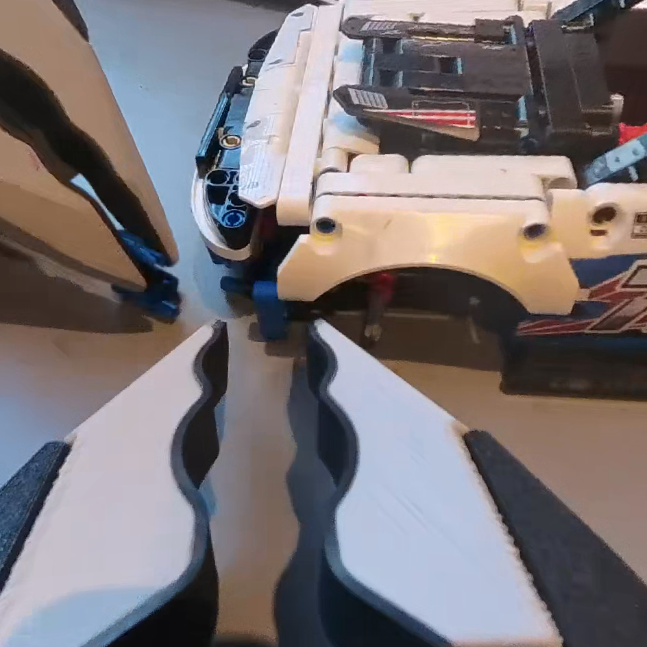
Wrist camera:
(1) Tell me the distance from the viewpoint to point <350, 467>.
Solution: 3.8 in.
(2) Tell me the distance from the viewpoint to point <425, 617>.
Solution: 2.5 in.
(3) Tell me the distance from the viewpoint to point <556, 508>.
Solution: 3.3 in.
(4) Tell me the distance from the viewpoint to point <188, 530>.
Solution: 2.9 in.
